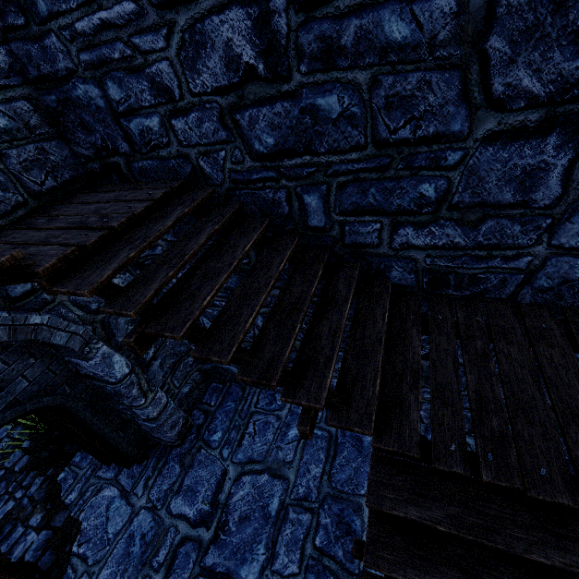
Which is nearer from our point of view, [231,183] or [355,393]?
[355,393]

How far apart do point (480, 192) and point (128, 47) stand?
3570 millimetres

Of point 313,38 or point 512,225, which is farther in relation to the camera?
point 512,225

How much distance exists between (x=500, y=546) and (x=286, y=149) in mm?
3462

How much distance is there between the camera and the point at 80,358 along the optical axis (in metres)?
4.16

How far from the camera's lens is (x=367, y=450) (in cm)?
524

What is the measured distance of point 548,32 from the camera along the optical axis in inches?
75.6

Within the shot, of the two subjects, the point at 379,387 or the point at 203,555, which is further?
the point at 203,555

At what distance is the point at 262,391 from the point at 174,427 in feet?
6.16

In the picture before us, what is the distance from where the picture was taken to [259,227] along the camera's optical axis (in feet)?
10.6

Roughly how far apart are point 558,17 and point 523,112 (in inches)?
20.9

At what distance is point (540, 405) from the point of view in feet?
7.49

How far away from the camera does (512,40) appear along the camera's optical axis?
6.54 ft

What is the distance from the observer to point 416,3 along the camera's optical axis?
79.8 inches

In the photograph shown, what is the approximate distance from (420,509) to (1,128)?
5234mm

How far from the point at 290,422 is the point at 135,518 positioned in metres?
3.06

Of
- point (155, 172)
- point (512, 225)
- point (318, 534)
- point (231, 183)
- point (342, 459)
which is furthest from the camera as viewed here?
point (342, 459)

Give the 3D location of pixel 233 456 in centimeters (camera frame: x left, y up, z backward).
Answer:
(106, -314, -558)

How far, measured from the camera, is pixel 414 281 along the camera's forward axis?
3492mm

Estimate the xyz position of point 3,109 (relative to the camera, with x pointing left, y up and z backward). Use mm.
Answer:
(3056, 1924, -3162)

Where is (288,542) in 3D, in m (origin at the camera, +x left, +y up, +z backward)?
(0.01, -3.81, -4.47)

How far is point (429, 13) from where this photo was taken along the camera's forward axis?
2038 millimetres

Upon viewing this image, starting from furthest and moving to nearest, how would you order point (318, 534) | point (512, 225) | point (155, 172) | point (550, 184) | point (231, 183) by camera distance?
point (318, 534) → point (155, 172) → point (231, 183) → point (512, 225) → point (550, 184)
